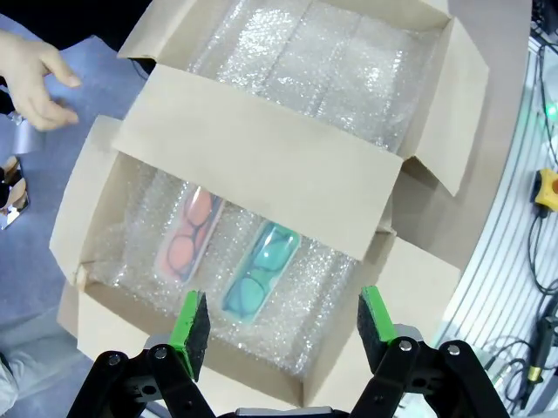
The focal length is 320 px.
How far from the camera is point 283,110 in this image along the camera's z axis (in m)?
0.362

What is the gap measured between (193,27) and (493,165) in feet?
1.689

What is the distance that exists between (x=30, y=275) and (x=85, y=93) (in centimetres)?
108.1

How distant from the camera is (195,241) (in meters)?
0.464

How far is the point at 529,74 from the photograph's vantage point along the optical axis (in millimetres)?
574

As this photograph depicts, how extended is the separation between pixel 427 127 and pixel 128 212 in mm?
437

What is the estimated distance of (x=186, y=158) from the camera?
0.386 m

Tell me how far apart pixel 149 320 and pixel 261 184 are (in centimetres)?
25.2

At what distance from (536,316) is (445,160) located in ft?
1.810

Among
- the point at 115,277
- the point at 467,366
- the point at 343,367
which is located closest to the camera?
the point at 467,366

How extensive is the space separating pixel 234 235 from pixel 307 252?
0.360 feet

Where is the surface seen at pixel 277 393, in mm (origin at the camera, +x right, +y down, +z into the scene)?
(-1, 232, 364)

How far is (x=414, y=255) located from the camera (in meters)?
0.343

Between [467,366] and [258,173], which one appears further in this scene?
[258,173]

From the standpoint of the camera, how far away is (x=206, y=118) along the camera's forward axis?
37.2 centimetres

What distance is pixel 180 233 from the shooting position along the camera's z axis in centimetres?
46.6

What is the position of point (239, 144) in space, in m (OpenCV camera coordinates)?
(-0.047, -0.082, 0.370)

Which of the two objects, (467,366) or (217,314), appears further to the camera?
(217,314)

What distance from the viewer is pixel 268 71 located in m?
0.434

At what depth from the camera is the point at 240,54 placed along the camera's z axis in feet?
1.493

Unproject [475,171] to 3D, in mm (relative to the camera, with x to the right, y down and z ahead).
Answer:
(316, -67, 438)

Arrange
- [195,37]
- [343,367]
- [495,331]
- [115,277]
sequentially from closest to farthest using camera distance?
1. [343,367]
2. [195,37]
3. [115,277]
4. [495,331]
